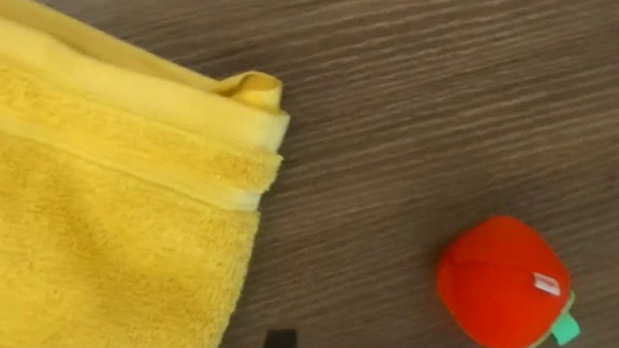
From the image, the width of the red plushie is estimated at 1.9 inches.
As the crow flies, the small white label seen at x=548, y=283 to the yellow towel seen at x=21, y=211 is 8.1 inches.
